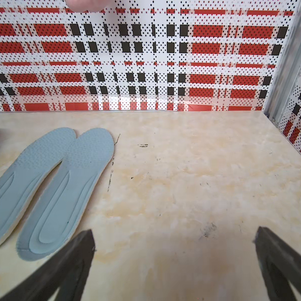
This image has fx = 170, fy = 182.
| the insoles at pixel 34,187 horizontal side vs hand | Left |
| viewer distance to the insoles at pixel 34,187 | 10.2 inches |
